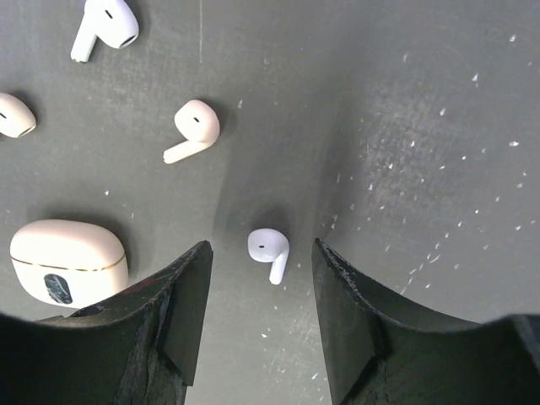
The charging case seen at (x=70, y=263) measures 2 in across.
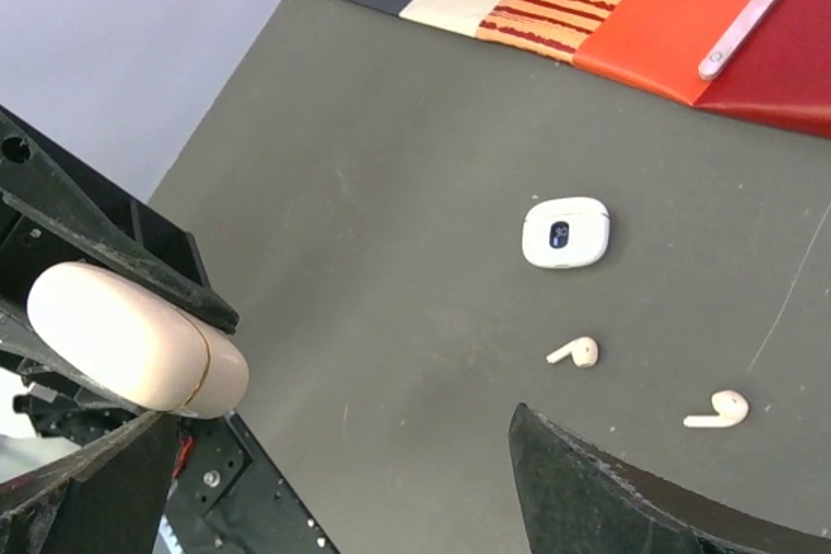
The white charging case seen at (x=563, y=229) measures 2 in across.
